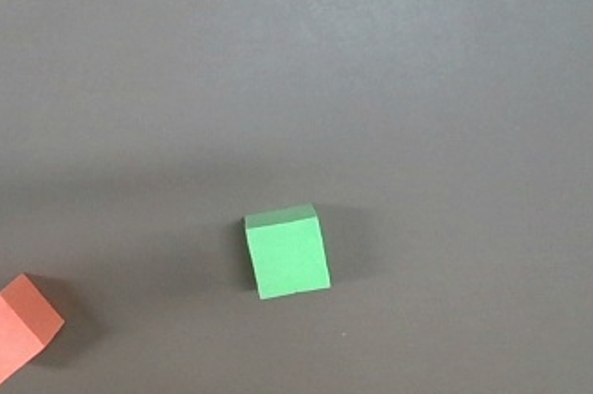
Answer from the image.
[request] Which side of the frame should the arm head for if it wants to touch the stray orange block at (6, 332): left or right? Format: JSON
[reply] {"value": "left"}
[request] If the image were rotated 180 degrees, which side of the stray orange block at (6, 332) would the green cube at (285, 253) be on, right or left? Format: JSON
[reply] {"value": "left"}
